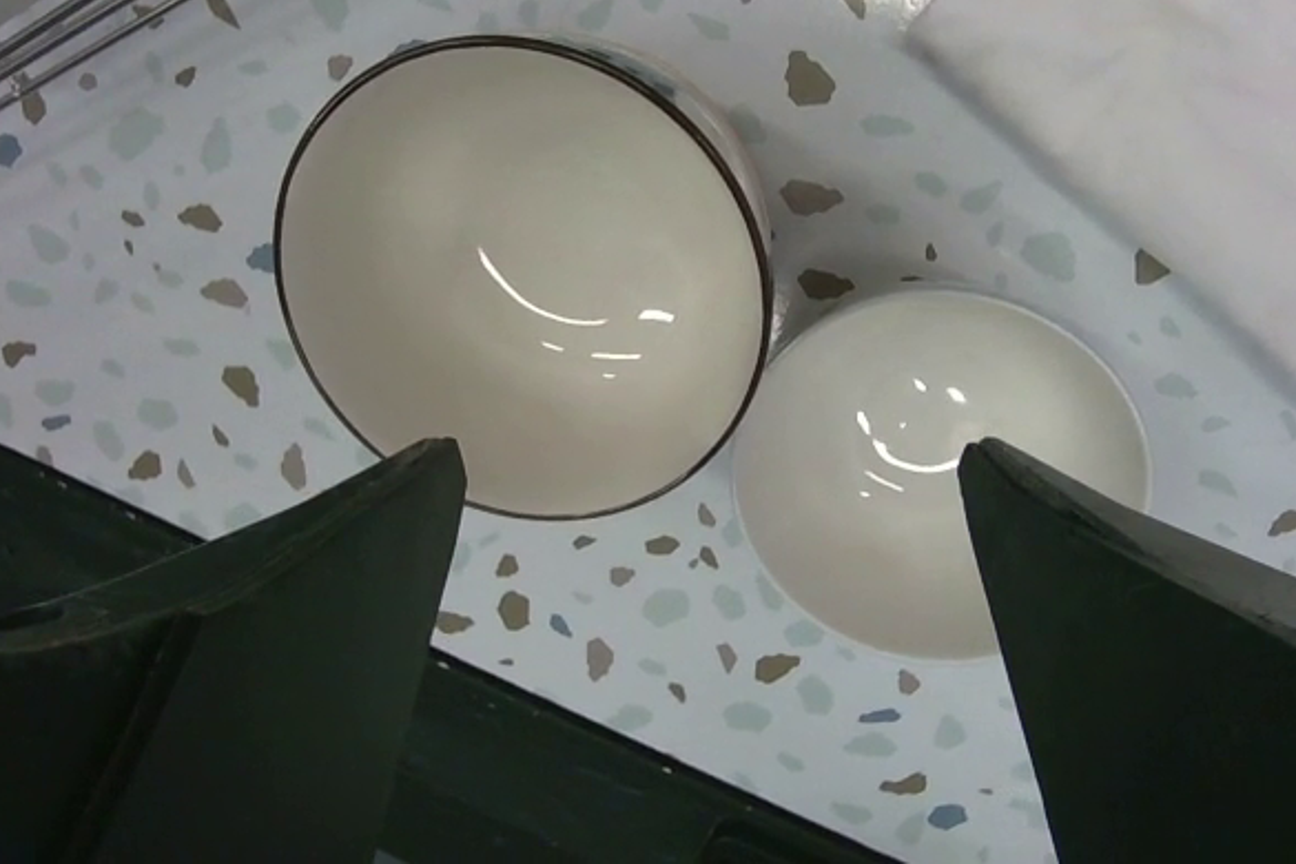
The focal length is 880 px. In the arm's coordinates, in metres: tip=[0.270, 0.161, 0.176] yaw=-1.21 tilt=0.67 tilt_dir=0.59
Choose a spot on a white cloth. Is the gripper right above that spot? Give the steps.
White cloth: at (1181, 16)
Spot straight below the gripper: (748, 376)
Offset right in the image ~ 0.110 m
Offset up in the image ~ 0.087 m
Image right, in the arm's axes = (cos(yaw), sin(yaw)) = (cos(-1.21), sin(-1.21)) = (0.353, -0.936)
Image up, in the arm's axes = (-sin(yaw), cos(yaw)) = (0.936, 0.353)
Move = offset right * image right + offset up * image up = 0.110 * (0.353, -0.936) + 0.087 * (0.936, 0.353) = (0.120, -0.072) m
Target = tip + move = (0.270, 0.161) + (0.120, -0.072) = (0.390, 0.089) m
Length of the move = sqrt(0.120**2 + (-0.072)**2) = 0.140 m
Lined up (within 0.02 m)? 0.140 >= 0.02, so no
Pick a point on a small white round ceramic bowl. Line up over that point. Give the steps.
Small white round ceramic bowl: at (867, 410)
Spot straight below the gripper: (748, 376)
Offset right in the image ~ 0.026 m
Offset up in the image ~ -0.043 m
Image right, in the arm's axes = (cos(yaw), sin(yaw)) = (cos(-1.21), sin(-1.21)) = (0.353, -0.936)
Image up, in the arm's axes = (-sin(yaw), cos(yaw)) = (0.936, 0.353)
Move = offset right * image right + offset up * image up = 0.026 * (0.353, -0.936) + (-0.043) * (0.936, 0.353) = (-0.031, -0.040) m
Target = tip + move = (0.270, 0.161) + (-0.031, -0.040) = (0.239, 0.121) m
Length of the move = sqrt((-0.031)**2 + (-0.040)**2) = 0.051 m
Lined up before moving (within 0.02 m)? 0.051 >= 0.02, so no
